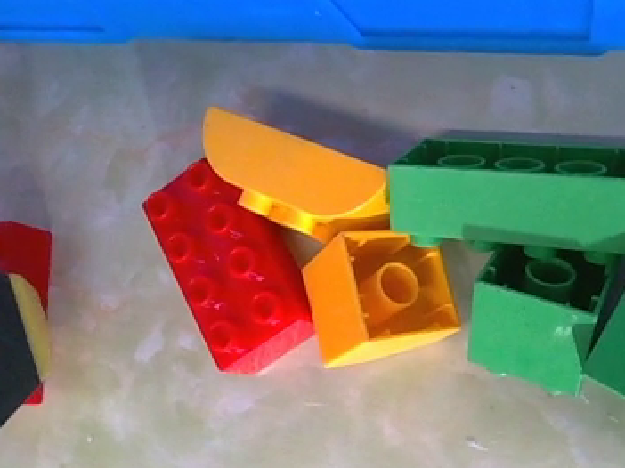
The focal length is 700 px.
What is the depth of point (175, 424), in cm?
23.2
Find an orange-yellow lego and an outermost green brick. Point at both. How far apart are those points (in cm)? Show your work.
Orange-yellow lego: pixel (310, 189), depth ≈ 19.2 cm
Outermost green brick: pixel (568, 198), depth ≈ 16.9 cm
Gap in the image plane ≈ 6.6 cm
Depth gap = 19.2 - 16.9 = 2.3 cm
Straight-line distance = √(gap in the image plane² + depth gap²) = √(6.6² + 2.3²) = 7.0 cm
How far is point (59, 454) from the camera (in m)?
0.244
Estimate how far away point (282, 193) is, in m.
0.195
